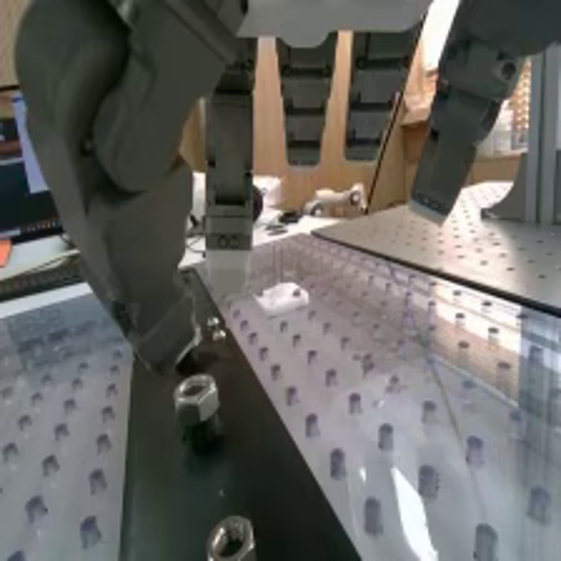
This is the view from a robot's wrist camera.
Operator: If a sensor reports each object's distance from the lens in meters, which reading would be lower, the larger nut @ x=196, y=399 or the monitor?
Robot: The larger nut
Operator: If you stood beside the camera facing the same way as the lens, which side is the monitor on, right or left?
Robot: Left
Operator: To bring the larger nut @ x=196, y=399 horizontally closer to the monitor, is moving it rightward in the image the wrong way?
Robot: Yes
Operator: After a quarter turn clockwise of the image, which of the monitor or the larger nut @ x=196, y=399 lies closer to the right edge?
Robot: The monitor
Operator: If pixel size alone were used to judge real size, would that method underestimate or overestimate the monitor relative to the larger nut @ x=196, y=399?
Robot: Underestimate
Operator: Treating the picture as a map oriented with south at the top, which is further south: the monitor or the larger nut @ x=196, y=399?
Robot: The monitor
